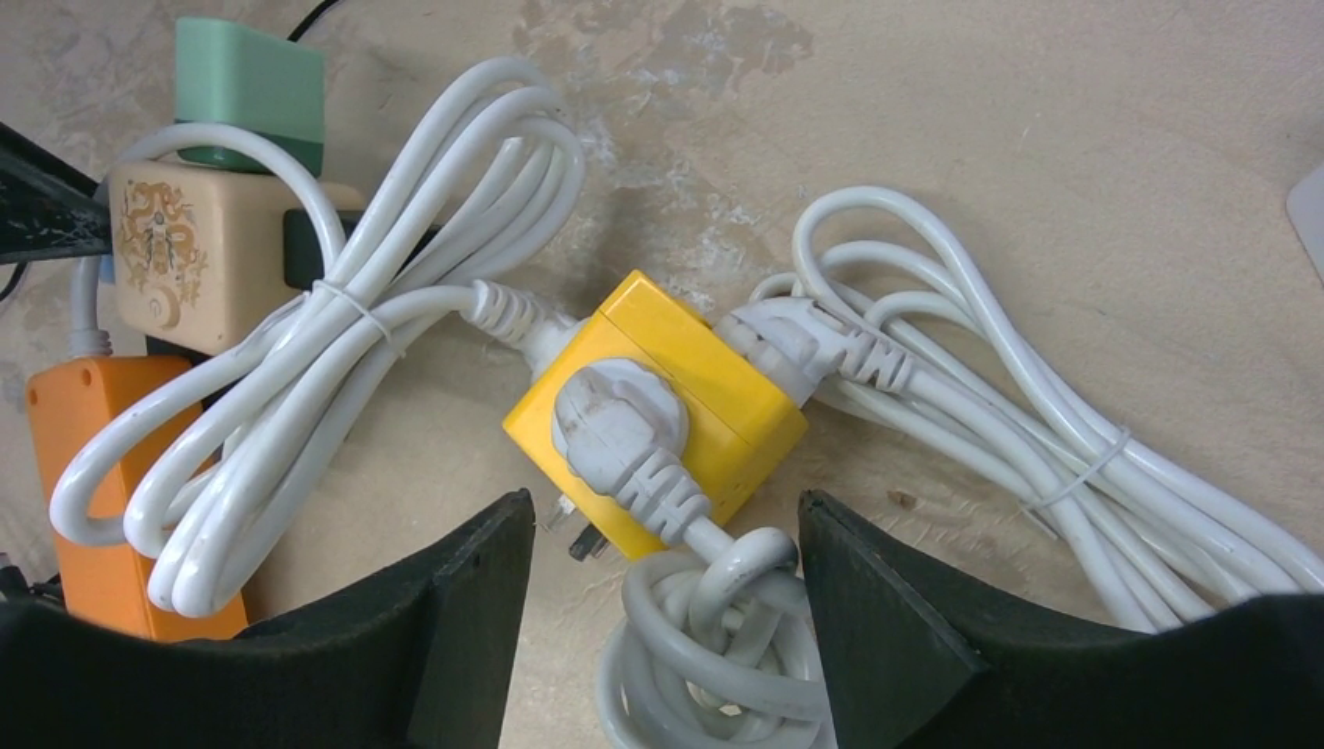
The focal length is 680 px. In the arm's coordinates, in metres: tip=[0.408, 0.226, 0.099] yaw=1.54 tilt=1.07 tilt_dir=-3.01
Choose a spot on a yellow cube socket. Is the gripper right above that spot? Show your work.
Yellow cube socket: at (747, 422)
Going straight down, the gripper lands at: (665, 503)
Error right in the image ≈ 0.014 m
Error up in the image ≈ 0.021 m
Image right, in the arm's axes = (cos(yaw), sin(yaw)) = (cos(1.54), sin(1.54)) = (0.031, 1.000)
Image up, in the arm's axes = (-sin(yaw), cos(yaw)) = (-1.000, 0.031)
Move = error right × image right + error up × image up = 0.014 × (0.031, 1.000) + 0.021 × (-1.000, 0.031) = (-0.021, 0.015) m
Goal = tip + move = (0.408, 0.226) + (-0.021, 0.015) = (0.387, 0.241) m
Length of the move = √((-0.021)² + 0.015²) = 0.026 m
Lined up (within 0.02 m)? 0.026 ≥ 0.02, so no
